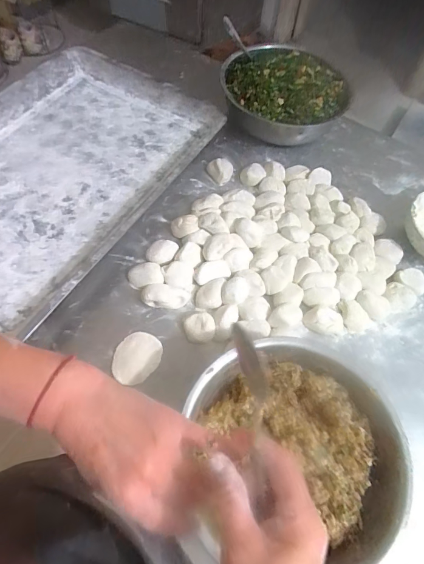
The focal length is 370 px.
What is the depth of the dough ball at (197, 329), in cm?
51.9
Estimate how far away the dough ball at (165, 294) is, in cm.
54.2
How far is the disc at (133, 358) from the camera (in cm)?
50.8
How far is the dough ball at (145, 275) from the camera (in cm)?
55.8
